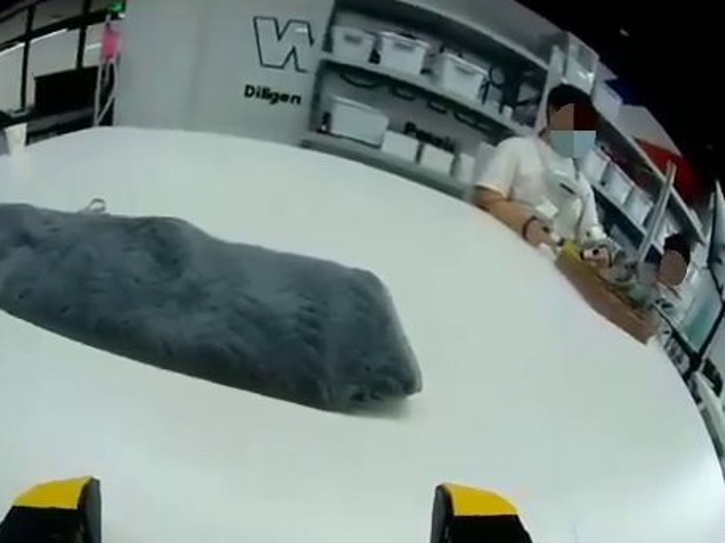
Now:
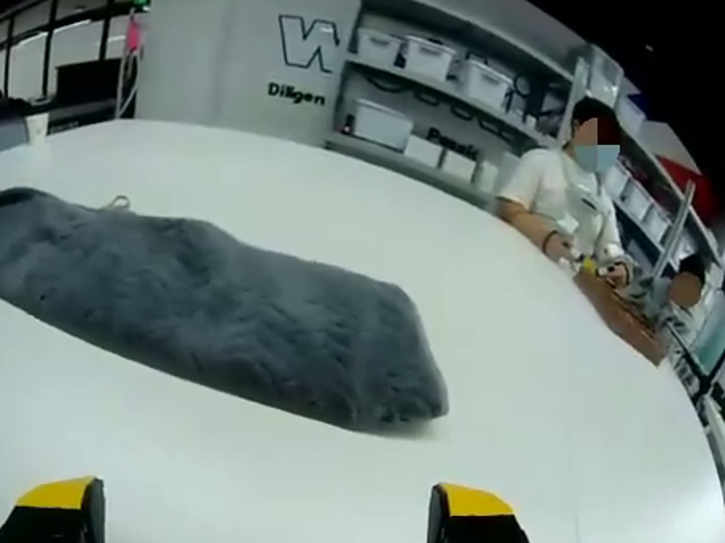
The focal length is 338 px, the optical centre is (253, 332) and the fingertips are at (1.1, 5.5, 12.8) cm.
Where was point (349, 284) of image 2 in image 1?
[320, 272]
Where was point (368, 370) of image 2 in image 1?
[340, 352]
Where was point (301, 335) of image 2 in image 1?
[272, 321]
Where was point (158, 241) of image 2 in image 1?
[131, 239]
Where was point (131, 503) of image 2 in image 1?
[124, 504]
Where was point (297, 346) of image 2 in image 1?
[267, 331]
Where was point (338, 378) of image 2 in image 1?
[309, 360]
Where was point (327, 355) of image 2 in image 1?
[298, 339]
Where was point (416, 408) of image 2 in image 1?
[388, 386]
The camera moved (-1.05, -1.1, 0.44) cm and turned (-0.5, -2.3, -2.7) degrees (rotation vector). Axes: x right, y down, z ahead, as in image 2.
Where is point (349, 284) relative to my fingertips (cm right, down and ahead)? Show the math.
In image 1: (320, 272)
Lens distortion: too large to triangulate
Estimated depth ≈ 28.6 cm
Right of the camera ≈ 8.4 cm
Down from the camera ≈ -4.2 cm
From the fingertips = (right, down, depth) − fingertips = (8.4, -4.2, 28.6) − (1.1, 5.5, 12.8) = (7.3, -9.7, 15.8) cm
Between the fingers? no
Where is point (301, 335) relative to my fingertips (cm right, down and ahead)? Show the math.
In image 1: (272, 321)
Lens distortion: small
With the camera's turn undone = (272, 321) rotated by (0.5, 2.3, 2.7) degrees = (286, 319)
Parallax in y = 319 − 335 = -16 px
Pixels from centre = 319 − 332 = -13 px
Depth = (focal length × move down − pixels from centre × move ahead) / parallax = (338 × (-1.1) − (-13) × 0.44) / (-16) = (-371.8 − (-5.72)) / (-16) = -366.08 / (-16) = 22.9 cm
Right of the camera = (x − centre x) × depth / focal length = (301 − 253) × 22.9 / 338 = 3.3 cm
Down from the camera = (y − centre y) × depth / focal length = (335 − 332) × 22.9 / 338 = 0.2 cm
From the fingertips = (right, down, depth) − fingertips = (3.3, 0.2, 22.9) − (1.1, 5.5, 12.8) = (2.2, -5.3, 10.1) cm
Between the fingers? no
